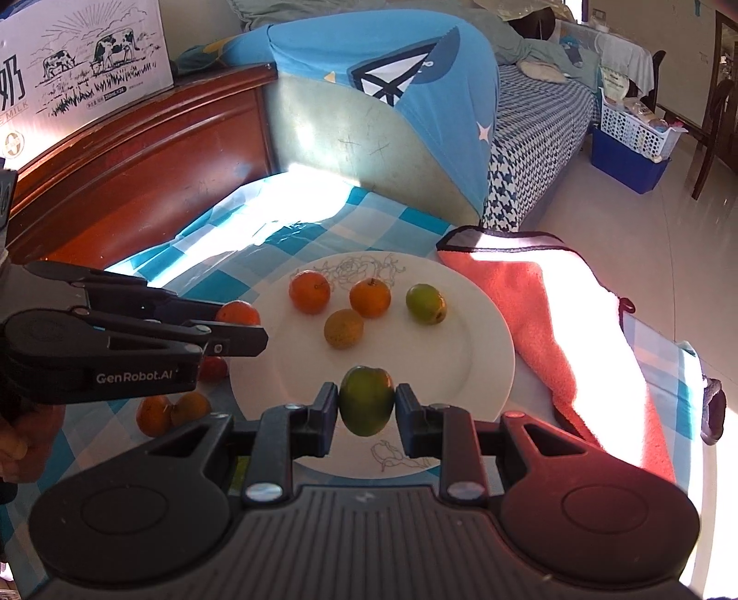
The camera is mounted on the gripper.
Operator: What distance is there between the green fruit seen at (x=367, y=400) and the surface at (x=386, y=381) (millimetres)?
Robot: Roughly 12 millimetres in a straight line.
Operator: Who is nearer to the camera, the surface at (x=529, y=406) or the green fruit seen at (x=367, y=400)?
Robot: The green fruit seen at (x=367, y=400) is closest.
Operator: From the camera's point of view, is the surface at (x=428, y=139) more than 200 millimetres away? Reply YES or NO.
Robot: YES
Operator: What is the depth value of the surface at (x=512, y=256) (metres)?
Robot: It's 0.290 metres away.
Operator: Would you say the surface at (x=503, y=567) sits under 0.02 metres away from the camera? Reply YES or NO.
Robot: NO
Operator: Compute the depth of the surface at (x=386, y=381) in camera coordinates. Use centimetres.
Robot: It's 14.1 centimetres away.
